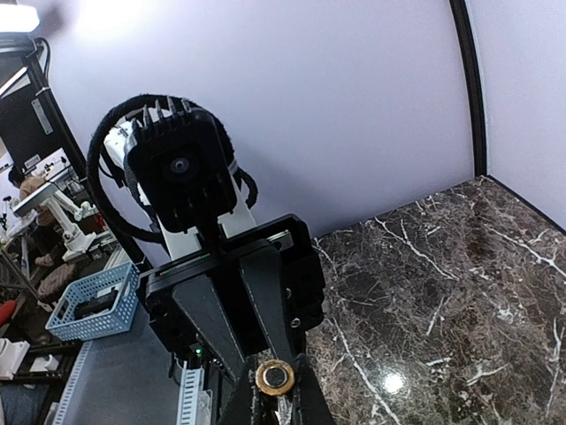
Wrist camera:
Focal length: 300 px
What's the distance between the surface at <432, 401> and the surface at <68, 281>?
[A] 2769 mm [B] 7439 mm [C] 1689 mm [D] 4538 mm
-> [C] 1689 mm
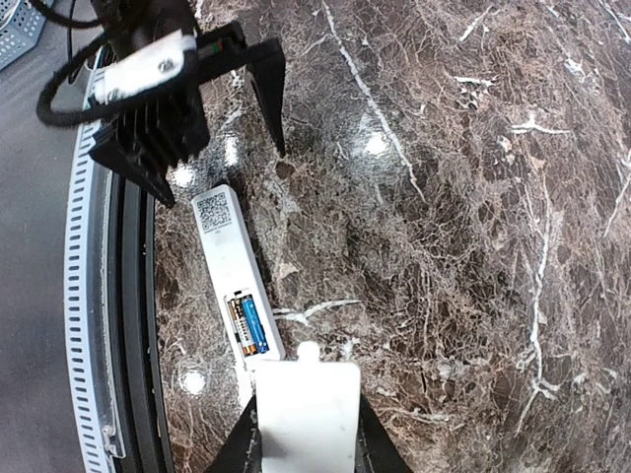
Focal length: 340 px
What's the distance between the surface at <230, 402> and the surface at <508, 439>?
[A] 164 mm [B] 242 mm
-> [B] 242 mm
